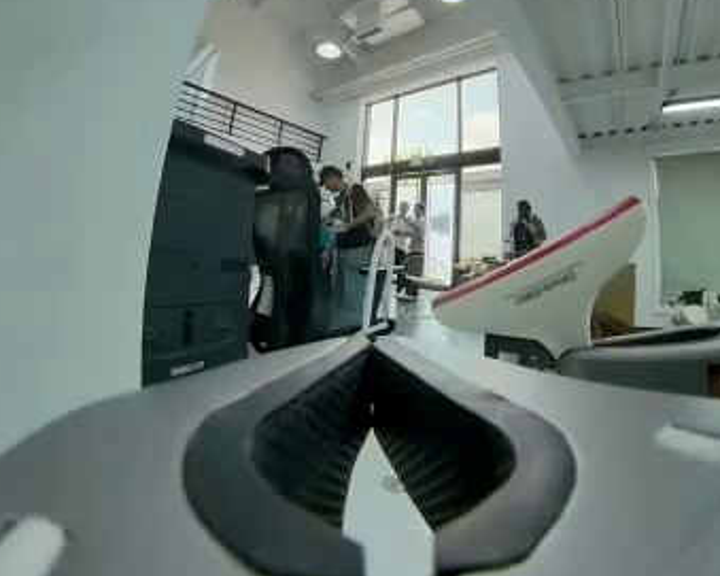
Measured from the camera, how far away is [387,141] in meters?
6.00

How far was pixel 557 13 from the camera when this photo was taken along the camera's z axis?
151.2cm

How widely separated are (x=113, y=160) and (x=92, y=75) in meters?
0.08

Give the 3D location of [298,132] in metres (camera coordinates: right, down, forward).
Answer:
(-1.382, -3.270, 6.265)

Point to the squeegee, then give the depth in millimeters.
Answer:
(544, 281), 179 millimeters

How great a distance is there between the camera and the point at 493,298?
19.6cm

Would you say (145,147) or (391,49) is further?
(391,49)

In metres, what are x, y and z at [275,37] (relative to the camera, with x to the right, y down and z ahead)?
(-1.852, -4.965, 5.068)

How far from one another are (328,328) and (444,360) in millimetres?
1150

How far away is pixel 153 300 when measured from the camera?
0.67 meters

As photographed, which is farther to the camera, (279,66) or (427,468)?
(279,66)

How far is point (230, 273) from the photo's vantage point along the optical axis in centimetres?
86.8

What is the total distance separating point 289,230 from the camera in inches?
45.35

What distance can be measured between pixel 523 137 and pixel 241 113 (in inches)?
199.29

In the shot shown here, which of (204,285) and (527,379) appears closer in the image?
(527,379)

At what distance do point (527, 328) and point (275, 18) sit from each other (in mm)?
7113

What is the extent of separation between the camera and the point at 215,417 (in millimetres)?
66

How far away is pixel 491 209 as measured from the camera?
190.47 inches
